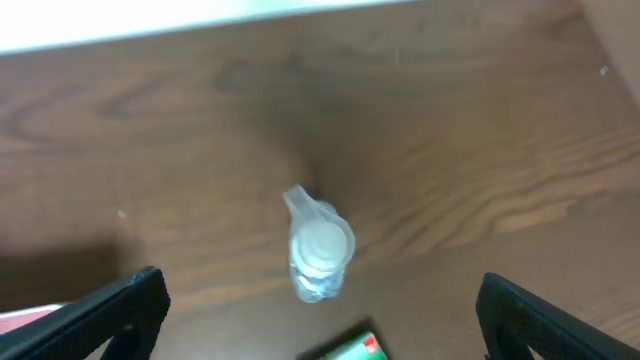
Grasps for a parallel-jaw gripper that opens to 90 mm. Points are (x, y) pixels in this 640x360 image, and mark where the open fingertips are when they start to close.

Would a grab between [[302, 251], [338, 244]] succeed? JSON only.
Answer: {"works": false, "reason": "too_narrow"}

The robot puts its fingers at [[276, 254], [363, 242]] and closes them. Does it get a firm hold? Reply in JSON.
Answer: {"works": true}

